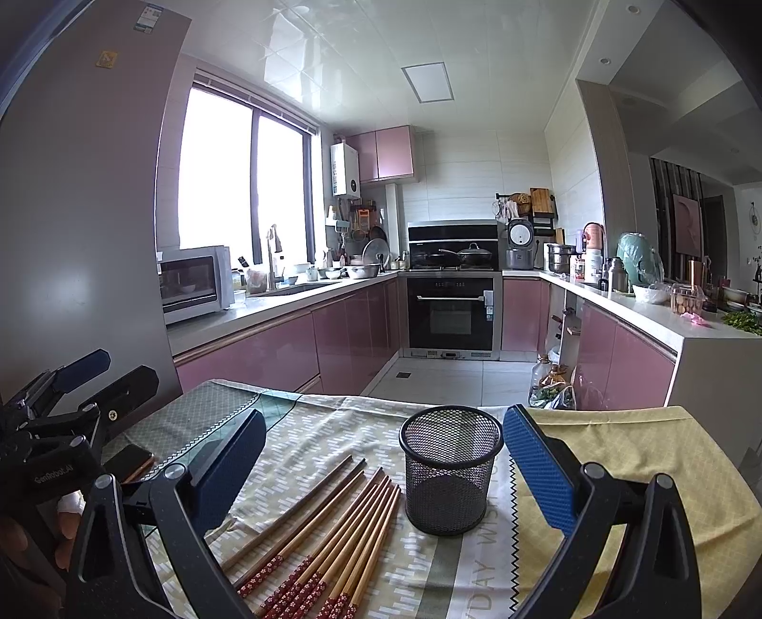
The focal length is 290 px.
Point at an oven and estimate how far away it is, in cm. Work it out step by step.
Position in the image: (450, 314)
Endpoints: (406, 315), (501, 315)
Size in pixels = 501 - 406 = 95 px
Actual size: about 83.6 cm
Depth = focal length * actual size / size in pixels = 290 * 83.6 / 95 = 255.2 cm
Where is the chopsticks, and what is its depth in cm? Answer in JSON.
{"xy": [334, 529], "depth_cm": 22.8}
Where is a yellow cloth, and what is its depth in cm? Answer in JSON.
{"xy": [619, 448], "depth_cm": 26.7}
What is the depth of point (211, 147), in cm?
129.3
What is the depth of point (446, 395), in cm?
195.7
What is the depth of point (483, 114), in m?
2.035
